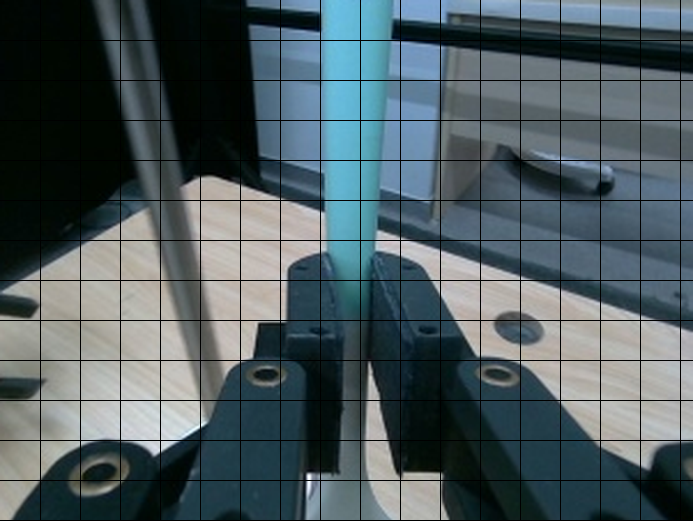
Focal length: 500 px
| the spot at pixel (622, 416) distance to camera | 453 mm. |
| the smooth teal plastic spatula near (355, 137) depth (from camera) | 83 mm. |
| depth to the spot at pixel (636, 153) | 1370 mm. |
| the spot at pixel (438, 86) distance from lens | 1509 mm. |
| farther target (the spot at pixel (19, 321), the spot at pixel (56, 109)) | The spot at pixel (56, 109). |
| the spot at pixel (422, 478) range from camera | 405 mm. |
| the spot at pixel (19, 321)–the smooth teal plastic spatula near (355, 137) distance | 608 mm. |
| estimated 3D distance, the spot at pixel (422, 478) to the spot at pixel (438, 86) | 1319 mm. |
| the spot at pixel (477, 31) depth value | 1127 mm. |
